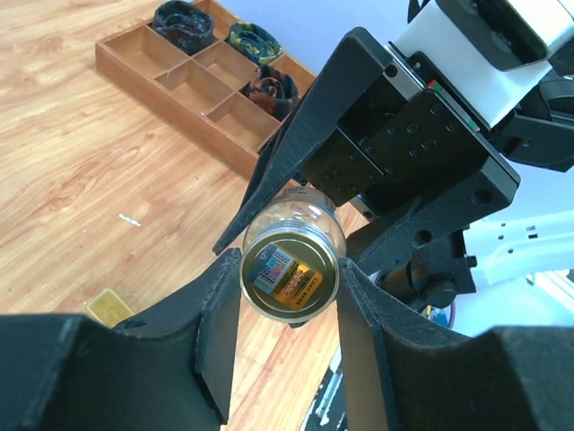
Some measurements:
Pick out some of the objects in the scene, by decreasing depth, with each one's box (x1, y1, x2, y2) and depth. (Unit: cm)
1. rolled patterned fabric: [227, 22, 283, 66], 60.4 cm
2. wooden compartment tray: [96, 0, 315, 179], 54.5 cm
3. rolled patterned fabric: [242, 65, 299, 121], 54.5 cm
4. rolled patterned fabric: [152, 1, 214, 55], 53.8 cm

